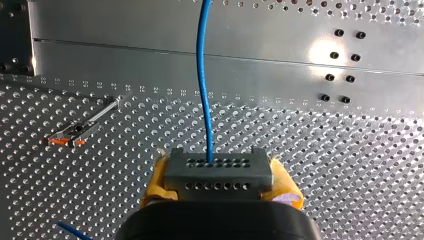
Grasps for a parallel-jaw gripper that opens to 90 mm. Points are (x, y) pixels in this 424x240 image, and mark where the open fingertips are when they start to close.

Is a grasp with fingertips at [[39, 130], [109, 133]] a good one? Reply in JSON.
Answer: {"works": true}

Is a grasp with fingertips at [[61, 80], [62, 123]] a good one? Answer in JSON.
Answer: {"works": false, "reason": "finger_hits_object"}

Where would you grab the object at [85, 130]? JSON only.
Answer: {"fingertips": [[38, 129], [110, 135]]}

